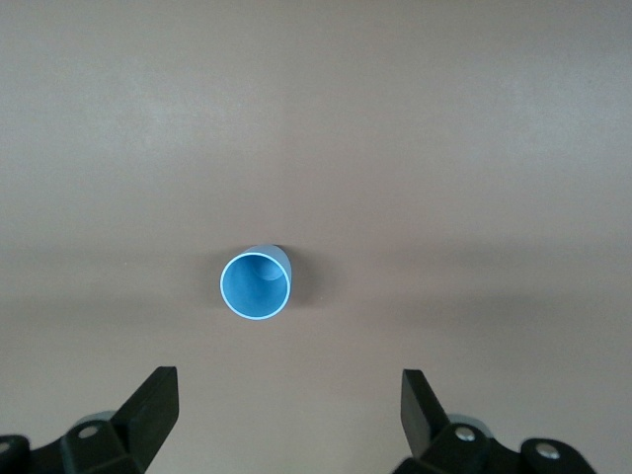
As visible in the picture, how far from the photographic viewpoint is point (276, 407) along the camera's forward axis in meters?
0.567

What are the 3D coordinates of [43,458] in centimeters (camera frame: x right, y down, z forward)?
(-7.4, 5.9, 10.2)

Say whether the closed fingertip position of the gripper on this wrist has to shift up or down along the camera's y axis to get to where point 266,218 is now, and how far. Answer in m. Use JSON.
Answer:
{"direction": "up", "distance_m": 0.086}

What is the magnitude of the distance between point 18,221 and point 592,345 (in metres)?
0.822

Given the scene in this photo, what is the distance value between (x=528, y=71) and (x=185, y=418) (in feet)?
2.216

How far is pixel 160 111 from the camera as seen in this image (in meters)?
0.492

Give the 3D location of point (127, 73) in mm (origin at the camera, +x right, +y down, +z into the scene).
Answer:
(-243, -211, 484)

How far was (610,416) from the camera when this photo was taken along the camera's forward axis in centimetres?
55.5

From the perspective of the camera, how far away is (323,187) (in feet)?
1.656

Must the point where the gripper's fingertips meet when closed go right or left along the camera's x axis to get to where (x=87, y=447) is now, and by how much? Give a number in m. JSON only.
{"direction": "left", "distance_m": 0.050}

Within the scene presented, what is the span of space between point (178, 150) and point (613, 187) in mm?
573

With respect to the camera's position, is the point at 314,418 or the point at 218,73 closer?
the point at 218,73

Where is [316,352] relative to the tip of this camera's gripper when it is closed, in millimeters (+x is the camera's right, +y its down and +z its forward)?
(8, 103, 385)

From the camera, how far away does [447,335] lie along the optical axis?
1.766 feet

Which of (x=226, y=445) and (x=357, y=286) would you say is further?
(x=226, y=445)

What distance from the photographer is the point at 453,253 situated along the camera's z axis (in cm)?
51.6

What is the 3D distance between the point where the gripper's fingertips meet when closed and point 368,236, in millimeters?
366

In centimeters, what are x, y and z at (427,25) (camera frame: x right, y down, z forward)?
(13.3, -26.2, 46.5)

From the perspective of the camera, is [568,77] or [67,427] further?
[67,427]

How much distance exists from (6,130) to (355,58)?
0.467m

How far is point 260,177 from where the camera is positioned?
50.4 centimetres

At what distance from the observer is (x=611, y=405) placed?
551 millimetres

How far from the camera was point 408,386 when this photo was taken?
0.444 ft

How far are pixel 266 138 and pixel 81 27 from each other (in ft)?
0.878

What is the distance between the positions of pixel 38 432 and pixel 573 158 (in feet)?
2.844
